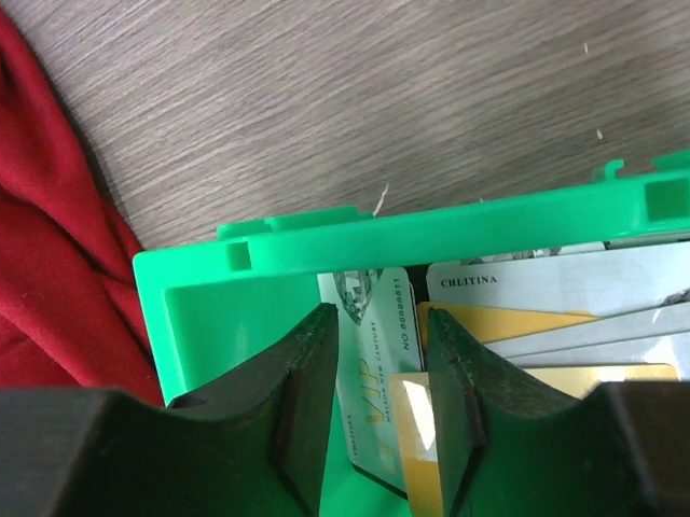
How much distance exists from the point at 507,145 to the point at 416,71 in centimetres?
4.2

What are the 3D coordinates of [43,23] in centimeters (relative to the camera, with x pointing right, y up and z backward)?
(-14.6, 11.5, -24.1)

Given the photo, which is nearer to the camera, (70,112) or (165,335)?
(165,335)

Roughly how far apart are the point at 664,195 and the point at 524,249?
0.082 ft

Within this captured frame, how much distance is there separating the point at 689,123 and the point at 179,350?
0.16 meters

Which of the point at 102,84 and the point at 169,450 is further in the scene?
the point at 102,84

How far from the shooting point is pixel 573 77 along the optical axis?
142 millimetres

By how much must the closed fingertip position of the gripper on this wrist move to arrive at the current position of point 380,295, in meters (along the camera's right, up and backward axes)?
(0.001, 0.006, -0.014)

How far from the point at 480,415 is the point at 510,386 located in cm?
2.4

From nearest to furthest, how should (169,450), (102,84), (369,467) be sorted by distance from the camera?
1. (169,450)
2. (369,467)
3. (102,84)

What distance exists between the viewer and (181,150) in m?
0.22

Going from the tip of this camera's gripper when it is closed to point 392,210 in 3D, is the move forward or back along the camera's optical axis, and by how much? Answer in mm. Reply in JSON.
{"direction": "forward", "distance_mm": 28}

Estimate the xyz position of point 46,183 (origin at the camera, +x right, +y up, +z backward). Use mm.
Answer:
(-130, 33, -216)

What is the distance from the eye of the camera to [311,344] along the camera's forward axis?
0.355 feet

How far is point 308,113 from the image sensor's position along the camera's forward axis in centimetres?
18.6

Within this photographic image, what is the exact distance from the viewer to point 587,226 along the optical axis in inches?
3.14

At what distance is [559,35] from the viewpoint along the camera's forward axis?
0.467 feet

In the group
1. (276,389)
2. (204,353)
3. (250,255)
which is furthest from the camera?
(204,353)

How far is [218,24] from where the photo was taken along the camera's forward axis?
0.20 m

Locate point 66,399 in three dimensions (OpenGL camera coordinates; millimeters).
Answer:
(-21, -10, -36)

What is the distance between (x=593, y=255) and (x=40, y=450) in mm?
135

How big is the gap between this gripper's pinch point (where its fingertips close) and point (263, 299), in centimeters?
3.8

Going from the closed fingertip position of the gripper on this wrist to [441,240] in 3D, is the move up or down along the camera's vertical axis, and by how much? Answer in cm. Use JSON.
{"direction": "up", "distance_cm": 2.2}

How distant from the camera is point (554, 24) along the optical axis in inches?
5.61

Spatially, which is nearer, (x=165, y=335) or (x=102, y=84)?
(x=165, y=335)

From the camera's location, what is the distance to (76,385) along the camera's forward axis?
217 mm

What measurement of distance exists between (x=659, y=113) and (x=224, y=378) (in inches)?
5.63
